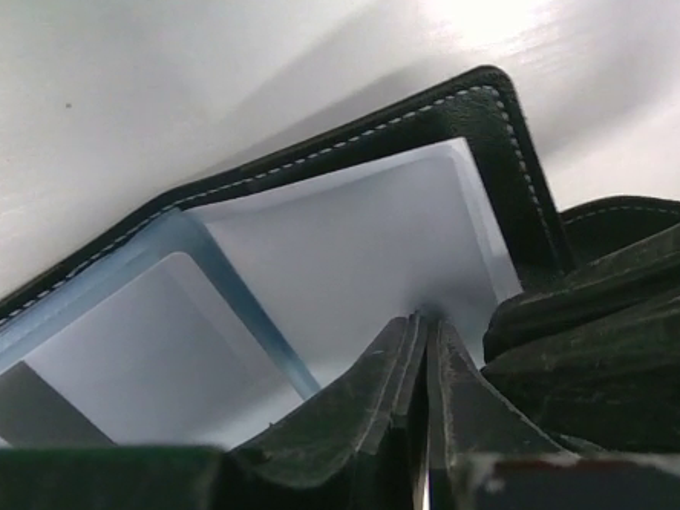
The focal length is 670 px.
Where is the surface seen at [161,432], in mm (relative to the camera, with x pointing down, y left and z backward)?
(41, 40, -161)

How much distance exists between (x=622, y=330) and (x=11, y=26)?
12.0 centimetres

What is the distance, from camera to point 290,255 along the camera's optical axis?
15.3cm

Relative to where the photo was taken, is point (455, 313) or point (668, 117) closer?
point (455, 313)

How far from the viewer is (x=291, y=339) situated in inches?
6.46

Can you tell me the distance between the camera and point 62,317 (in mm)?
146

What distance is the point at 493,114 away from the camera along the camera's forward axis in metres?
0.13

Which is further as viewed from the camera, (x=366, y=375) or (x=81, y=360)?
(x=81, y=360)

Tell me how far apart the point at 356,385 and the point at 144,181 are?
0.243 ft

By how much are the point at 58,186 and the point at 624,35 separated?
0.516 ft

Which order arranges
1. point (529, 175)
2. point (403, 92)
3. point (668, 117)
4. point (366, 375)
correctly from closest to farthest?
point (366, 375)
point (529, 175)
point (403, 92)
point (668, 117)

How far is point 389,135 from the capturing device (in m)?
0.14

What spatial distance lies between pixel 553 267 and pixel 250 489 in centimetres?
12.0

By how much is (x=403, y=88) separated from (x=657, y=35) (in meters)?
0.09

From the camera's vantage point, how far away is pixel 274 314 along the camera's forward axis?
0.529ft

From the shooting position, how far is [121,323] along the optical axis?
15.0cm

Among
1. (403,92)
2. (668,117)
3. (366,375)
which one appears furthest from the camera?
(668,117)

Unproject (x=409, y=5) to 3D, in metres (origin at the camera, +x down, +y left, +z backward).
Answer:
(-0.060, -0.017, -0.159)

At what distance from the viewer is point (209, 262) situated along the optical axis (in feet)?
0.51

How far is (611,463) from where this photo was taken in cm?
3.1

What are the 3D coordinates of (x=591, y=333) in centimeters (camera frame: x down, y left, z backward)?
(1.3, -4.2, -10.7)

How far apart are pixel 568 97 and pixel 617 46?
0.02 meters

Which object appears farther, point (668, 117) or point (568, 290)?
point (668, 117)
